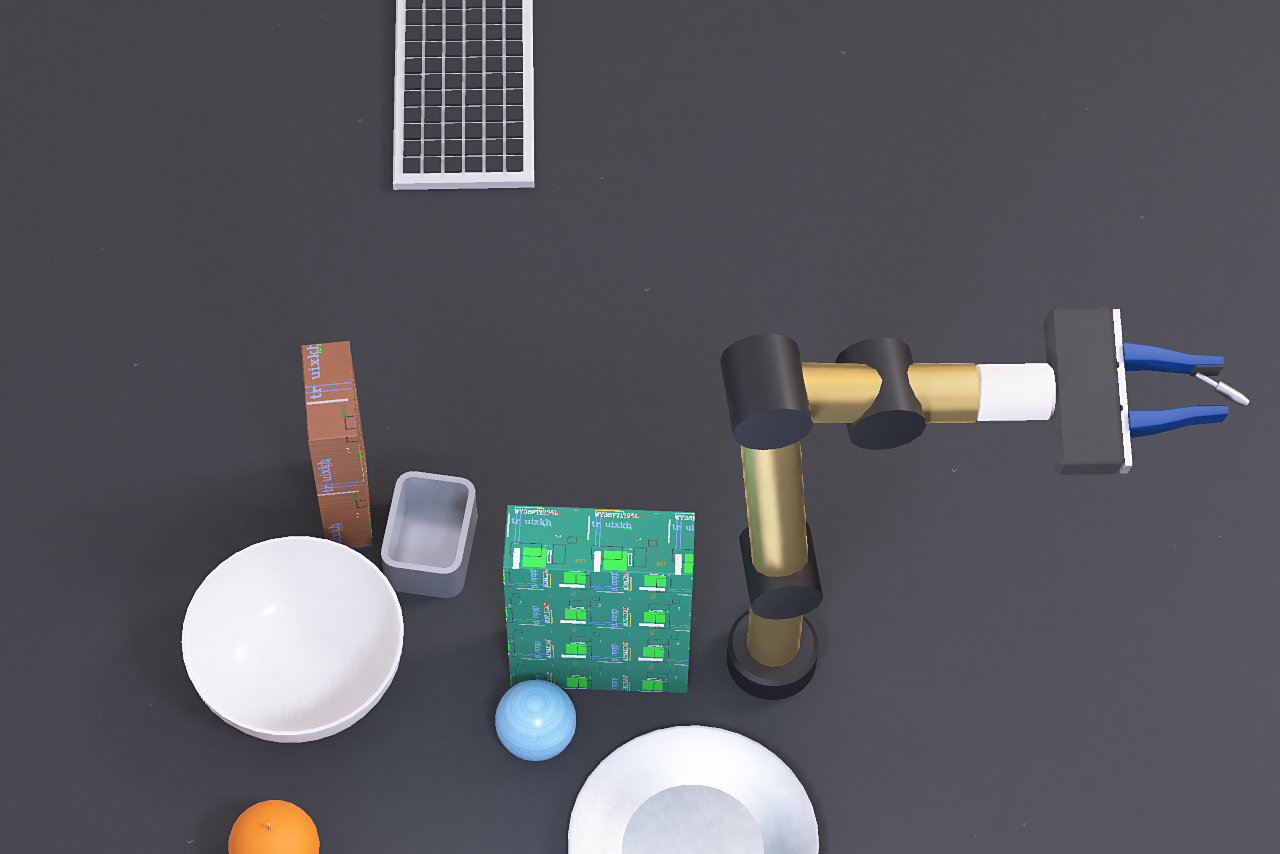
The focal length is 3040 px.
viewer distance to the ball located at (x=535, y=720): 2.47 m
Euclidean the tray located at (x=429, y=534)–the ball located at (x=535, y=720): 0.23 m
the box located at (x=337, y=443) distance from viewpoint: 2.46 m
